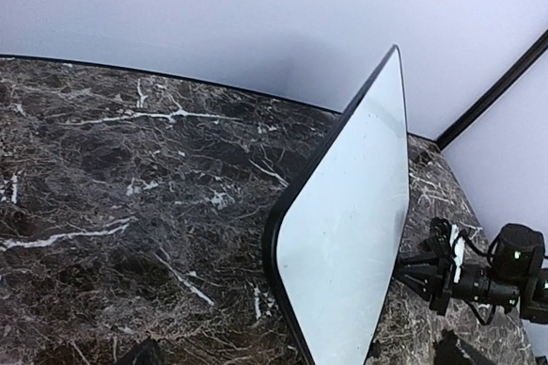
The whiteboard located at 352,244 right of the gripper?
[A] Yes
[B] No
A
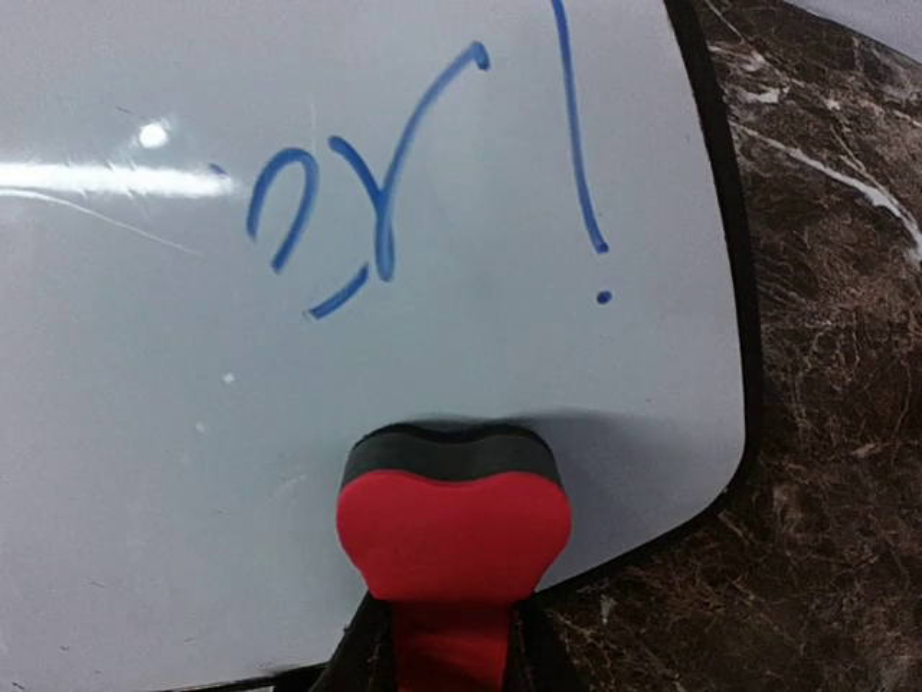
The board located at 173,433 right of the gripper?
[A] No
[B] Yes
A
